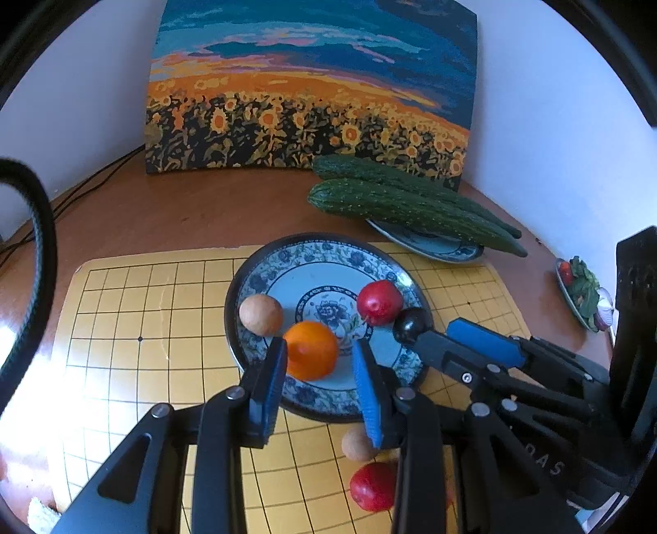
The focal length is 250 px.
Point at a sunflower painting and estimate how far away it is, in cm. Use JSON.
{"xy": [254, 82], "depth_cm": 23.1}
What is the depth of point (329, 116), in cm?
27.8
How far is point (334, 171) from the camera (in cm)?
23.8
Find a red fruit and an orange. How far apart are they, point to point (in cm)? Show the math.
Red fruit: at (380, 303), depth ≈ 15.9 cm
Orange: at (313, 349), depth ≈ 12.9 cm
Offset across the image ≈ 4.7 cm
Depth offset = 15.9 - 12.9 = 3.0 cm
Straight-line distance = √(offset across the image² + depth offset²) = √(4.7² + 3.0²) = 5.6 cm
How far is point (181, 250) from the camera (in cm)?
19.8
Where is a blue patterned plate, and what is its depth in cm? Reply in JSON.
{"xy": [446, 249], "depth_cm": 25.0}
